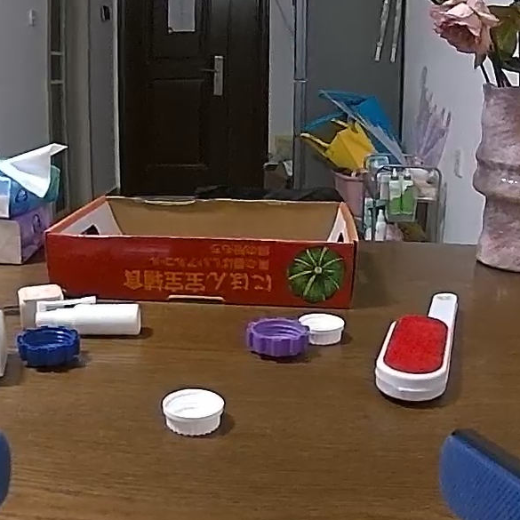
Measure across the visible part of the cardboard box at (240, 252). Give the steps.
Actual span ≈ 32.4 cm
Opposite edges: (45, 245), (355, 257)
Span in the image = √((355 − 45)² + (257 − 245)²) = 310 px
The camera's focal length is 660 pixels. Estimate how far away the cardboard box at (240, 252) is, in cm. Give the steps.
Depth = focal length × actual span ÷ span in the image = 660 × 32.4 ÷ 310 = 69.0 cm
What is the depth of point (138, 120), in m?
5.074
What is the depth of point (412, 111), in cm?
293.9
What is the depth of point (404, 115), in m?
3.119
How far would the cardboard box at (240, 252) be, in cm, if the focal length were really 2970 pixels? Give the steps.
Depth = focal length × actual span ÷ span in the image = 2970 × 32.4 ÷ 310 = 310.4 cm
